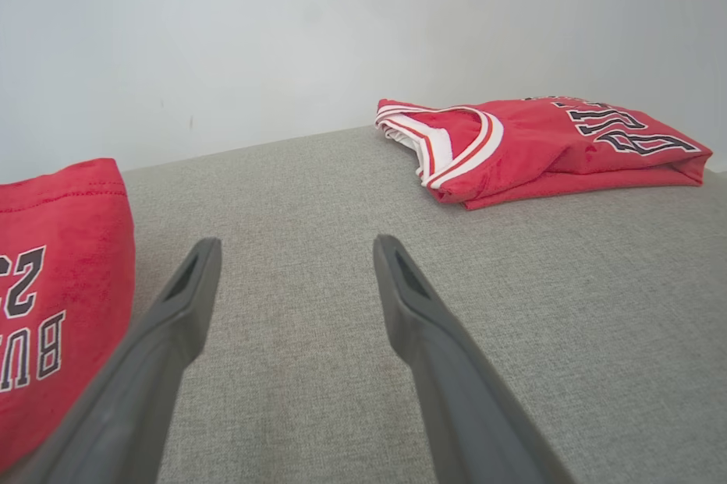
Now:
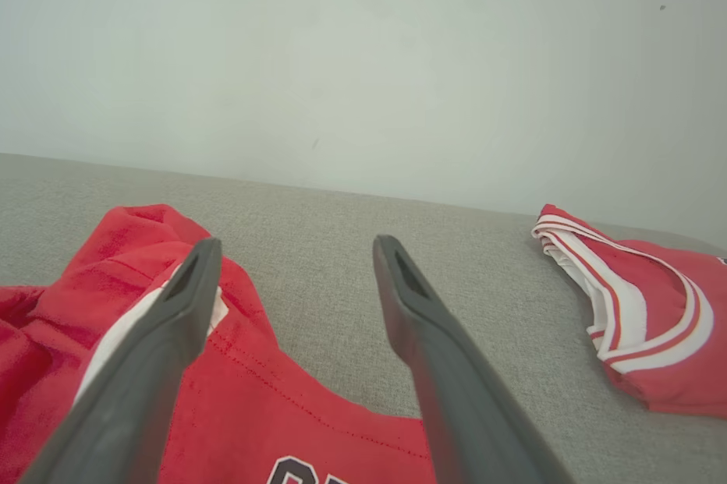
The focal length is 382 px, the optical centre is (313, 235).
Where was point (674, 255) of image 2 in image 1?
[481, 104]
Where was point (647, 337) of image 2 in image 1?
[454, 156]
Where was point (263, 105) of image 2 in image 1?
[127, 100]
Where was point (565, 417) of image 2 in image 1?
[405, 233]
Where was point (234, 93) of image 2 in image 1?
[95, 97]
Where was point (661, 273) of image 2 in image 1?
[464, 114]
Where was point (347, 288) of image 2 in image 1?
[225, 209]
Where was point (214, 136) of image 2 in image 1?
[91, 144]
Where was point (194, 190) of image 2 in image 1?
hidden
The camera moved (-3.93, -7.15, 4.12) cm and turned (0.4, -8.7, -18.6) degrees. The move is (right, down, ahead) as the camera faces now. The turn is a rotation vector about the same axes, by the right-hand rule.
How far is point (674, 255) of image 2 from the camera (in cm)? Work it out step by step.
In image 1: (481, 104)
Lens distortion: too large to triangulate
Depth ≈ 28.8 cm
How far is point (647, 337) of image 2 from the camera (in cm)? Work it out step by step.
In image 1: (454, 156)
Lens distortion: too large to triangulate
Depth ≈ 21.3 cm
